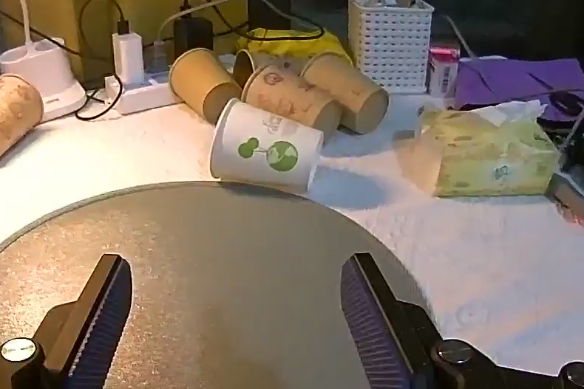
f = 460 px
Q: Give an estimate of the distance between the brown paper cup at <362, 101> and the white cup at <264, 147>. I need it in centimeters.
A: I'd say 13.9 cm.
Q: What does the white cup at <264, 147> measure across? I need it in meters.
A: 0.058 m
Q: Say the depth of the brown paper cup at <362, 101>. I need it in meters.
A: Looks like 0.442 m.
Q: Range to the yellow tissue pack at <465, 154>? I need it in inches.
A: It's 13.5 in away.
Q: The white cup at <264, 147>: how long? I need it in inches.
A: Roughly 3.4 in.
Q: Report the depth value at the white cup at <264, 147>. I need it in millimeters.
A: It's 362 mm away.
